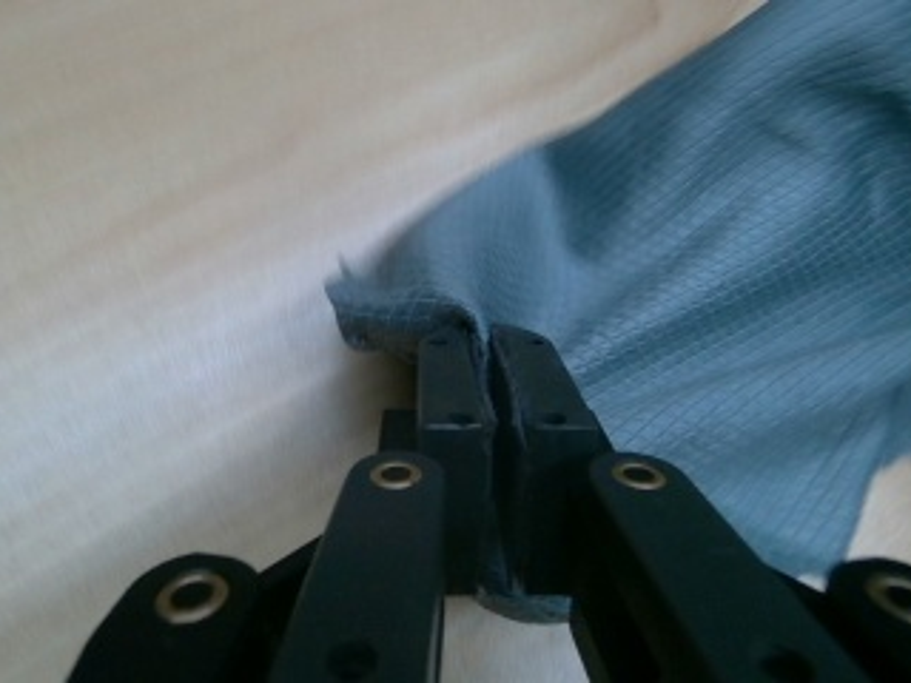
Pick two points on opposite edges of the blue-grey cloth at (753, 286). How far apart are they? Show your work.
True size ~ 11.8 cm
Endpoints: (637, 93), (868, 475)
Size in pixels = sqrt((868 - 637)**2 + (475 - 93)**2) = 446 px
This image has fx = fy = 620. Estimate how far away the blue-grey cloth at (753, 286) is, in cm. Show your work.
Depth = focal length * true size / size in pixels = 620 * 11.8 / 446 = 16.4 cm
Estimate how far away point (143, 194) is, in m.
0.16
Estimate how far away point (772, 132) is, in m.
0.17
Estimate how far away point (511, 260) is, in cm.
16.1
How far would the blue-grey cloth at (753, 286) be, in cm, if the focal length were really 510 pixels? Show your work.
Depth = focal length * true size / size in pixels = 510 * 11.8 / 446 = 13.5 cm
